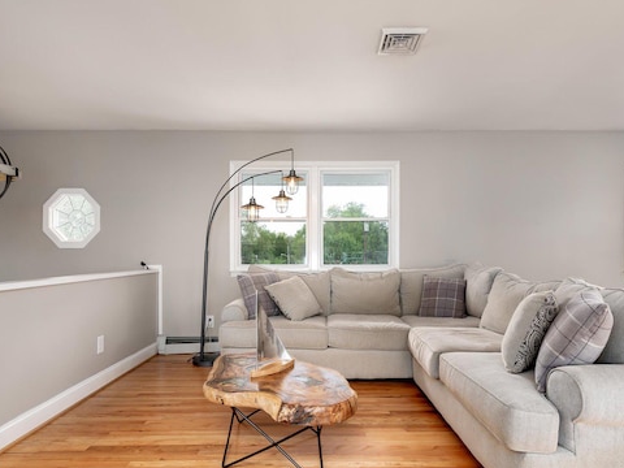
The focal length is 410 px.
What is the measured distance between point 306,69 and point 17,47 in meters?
1.87

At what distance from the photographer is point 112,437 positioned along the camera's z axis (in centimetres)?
236

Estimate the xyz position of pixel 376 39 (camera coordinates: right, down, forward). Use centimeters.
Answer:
(40, -119, 258)

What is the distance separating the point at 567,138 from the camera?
4506 mm

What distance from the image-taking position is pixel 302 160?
4.55 meters

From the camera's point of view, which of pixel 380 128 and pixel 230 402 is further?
pixel 380 128

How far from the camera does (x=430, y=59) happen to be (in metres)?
2.84

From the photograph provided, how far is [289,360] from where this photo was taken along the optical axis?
2.33 meters

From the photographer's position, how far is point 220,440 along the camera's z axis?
90.9 inches

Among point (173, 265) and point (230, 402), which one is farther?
point (173, 265)

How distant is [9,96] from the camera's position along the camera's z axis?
3.57 metres

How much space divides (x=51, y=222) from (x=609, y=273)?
20.1ft

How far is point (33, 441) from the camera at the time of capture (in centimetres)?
232

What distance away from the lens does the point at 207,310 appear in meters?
4.49

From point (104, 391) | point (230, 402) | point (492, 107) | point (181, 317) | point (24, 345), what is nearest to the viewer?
point (230, 402)

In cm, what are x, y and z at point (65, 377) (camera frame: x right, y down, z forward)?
(-169, 99, 281)

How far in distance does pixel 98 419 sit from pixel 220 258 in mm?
2154

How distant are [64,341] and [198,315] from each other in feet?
5.73

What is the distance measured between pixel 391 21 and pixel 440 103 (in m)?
1.48

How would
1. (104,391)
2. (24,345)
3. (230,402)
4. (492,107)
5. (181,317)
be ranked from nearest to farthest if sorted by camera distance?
(230,402) → (24,345) → (104,391) → (492,107) → (181,317)

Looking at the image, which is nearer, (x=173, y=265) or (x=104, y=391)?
(x=104, y=391)

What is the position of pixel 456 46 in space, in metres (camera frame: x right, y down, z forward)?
(0.93, -1.19, 2.66)

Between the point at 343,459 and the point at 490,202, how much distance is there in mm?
3402
